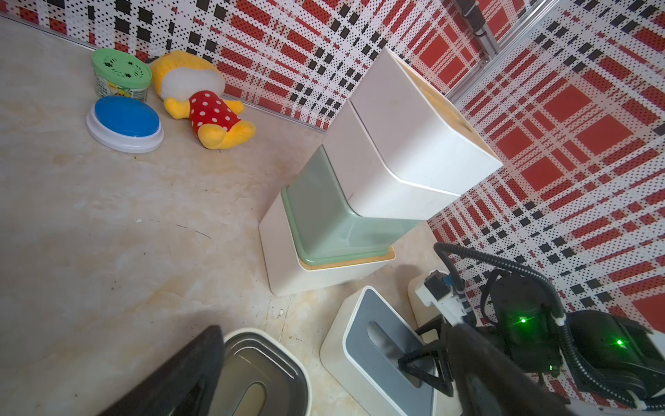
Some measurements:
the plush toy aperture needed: 114 mm
